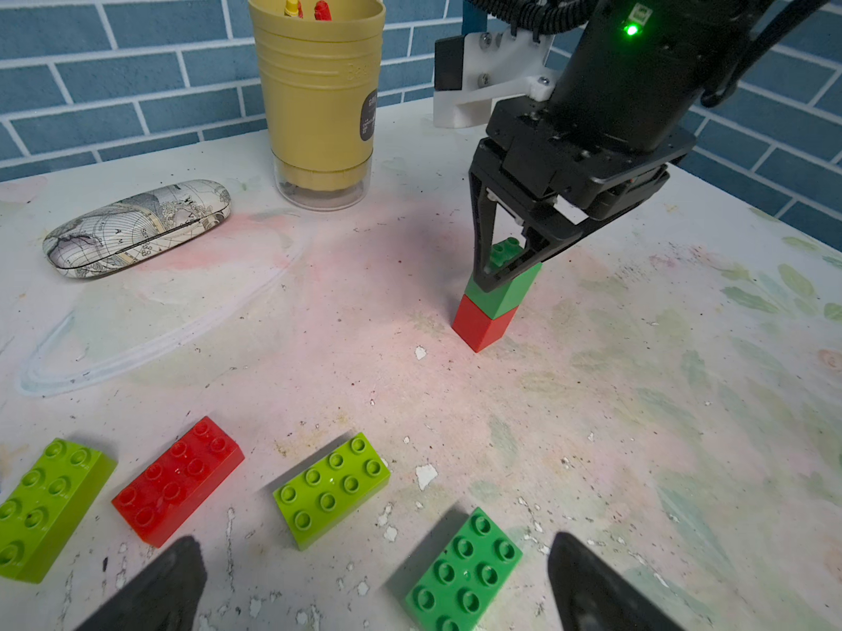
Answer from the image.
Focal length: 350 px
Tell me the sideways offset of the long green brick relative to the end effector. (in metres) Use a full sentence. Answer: The lateral offset of the long green brick from the gripper fingertips is 0.046 metres to the right.
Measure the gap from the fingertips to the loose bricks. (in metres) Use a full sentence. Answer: From the end effector fingertips to the loose bricks it is 0.161 metres.
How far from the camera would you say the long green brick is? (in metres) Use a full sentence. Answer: The depth of the long green brick is 0.187 metres.
